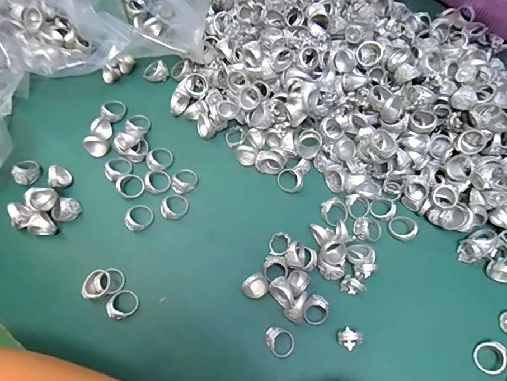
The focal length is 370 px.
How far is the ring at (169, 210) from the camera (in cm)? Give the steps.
Edges: (160, 207), (189, 207)
Physical size ≈ 3.0 cm
Apparent size = 189 - 160 = 29 px
Depth = focal length × physical size / apparent size = 370 × 3.0 / 29 = 38.3 cm
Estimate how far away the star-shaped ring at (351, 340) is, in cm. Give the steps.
Edges: (338, 330), (359, 345)
Physical size ≈ 2.3 cm
Apparent size = √((359 - 338)² + (345 - 330)²) = 26 px
Depth = focal length × physical size / apparent size = 370 × 2.3 / 26 = 32.7 cm
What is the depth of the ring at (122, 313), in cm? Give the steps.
Edges: (105, 304), (139, 304)
Physical size ≈ 3.1 cm
Apparent size = 139 - 105 = 34 px
Depth = focal length × physical size / apparent size = 370 × 3.1 / 34 = 33.7 cm
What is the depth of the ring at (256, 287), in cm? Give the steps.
Edges: (244, 295), (266, 279)
Physical size ≈ 2.6 cm
Apparent size = √((266 - 244)² + (295 - 279)²) = 27 px
Depth = focal length × physical size / apparent size = 370 × 2.6 / 27 = 35.6 cm
